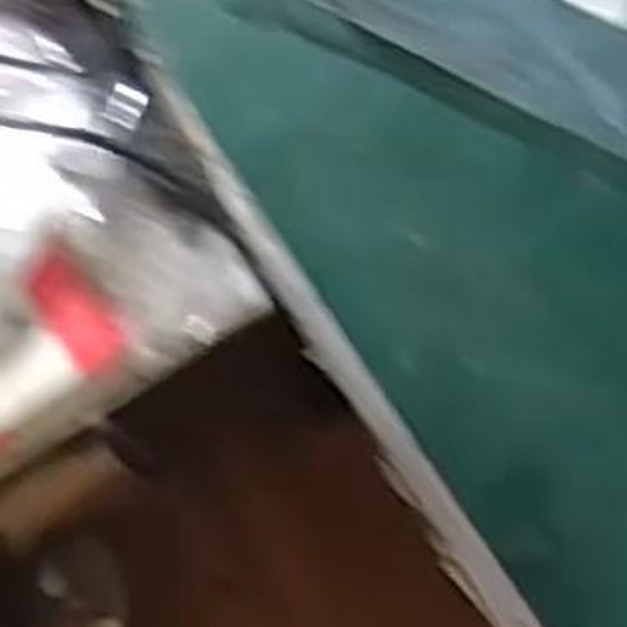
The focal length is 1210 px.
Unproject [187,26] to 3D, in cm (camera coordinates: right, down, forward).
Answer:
(-5.9, -13.3, 55.9)

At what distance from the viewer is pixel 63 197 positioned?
1.646ft

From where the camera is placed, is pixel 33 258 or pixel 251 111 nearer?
pixel 33 258

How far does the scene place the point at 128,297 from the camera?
1.741 ft

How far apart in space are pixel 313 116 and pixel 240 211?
5.7 centimetres

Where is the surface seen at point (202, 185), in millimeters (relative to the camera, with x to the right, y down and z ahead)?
(-49, -57, 535)

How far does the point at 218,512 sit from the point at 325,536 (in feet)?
0.39

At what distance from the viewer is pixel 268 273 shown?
53.5cm

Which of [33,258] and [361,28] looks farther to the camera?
[361,28]

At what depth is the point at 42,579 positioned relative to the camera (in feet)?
3.90

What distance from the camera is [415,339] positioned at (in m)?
0.54

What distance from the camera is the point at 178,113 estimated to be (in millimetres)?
548

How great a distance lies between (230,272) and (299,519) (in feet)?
2.58

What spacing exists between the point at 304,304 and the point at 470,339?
0.07 meters

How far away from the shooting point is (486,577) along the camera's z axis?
1.692ft

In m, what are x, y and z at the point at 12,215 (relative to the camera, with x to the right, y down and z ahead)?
(-0.122, -0.040, 0.490)

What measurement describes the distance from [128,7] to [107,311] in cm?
14.5

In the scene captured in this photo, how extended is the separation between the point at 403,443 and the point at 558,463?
69mm

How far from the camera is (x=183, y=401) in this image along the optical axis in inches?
51.53

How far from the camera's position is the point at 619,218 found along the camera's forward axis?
0.55 m
